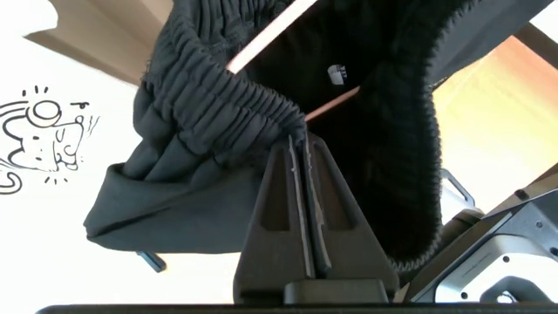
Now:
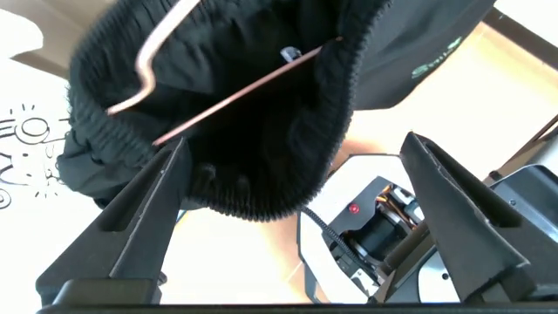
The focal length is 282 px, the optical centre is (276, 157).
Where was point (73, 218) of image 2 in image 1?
[81, 205]
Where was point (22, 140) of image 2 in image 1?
[33, 123]
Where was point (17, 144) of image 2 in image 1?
[27, 126]
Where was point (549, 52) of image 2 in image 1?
out of view
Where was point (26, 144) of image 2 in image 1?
[37, 127]
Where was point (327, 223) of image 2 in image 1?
hidden
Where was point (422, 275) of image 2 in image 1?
[438, 291]
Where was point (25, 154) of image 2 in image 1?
[36, 137]
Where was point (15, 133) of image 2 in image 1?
[26, 115]
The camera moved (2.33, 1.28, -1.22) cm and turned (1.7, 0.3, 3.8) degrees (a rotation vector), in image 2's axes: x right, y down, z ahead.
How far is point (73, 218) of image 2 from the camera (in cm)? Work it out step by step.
Same point in image 1: (81, 205)
Lens distortion: small
Corrected for the turn = (81, 205) rotated by (-1.7, -0.3, -3.8) degrees = (82, 227)
Parallax in x = 82 − 73 = 9 px, too small to triangulate
Estimated depth ≈ 48.0 cm
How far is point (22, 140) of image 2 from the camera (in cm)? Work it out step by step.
Same point in image 1: (33, 123)
Lens distortion: small
Corrected for the turn = (33, 123) rotated by (-1.7, -0.3, -3.8) degrees = (30, 148)
Parallax in x = 30 − 22 = 8 px, too small to triangulate
Estimated depth ≈ 46.1 cm
